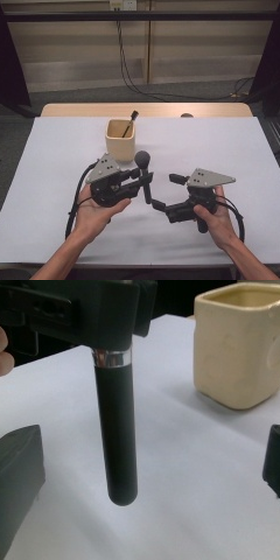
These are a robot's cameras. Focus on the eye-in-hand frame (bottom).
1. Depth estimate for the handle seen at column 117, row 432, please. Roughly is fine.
11 centimeters
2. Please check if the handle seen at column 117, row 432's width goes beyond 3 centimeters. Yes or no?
No
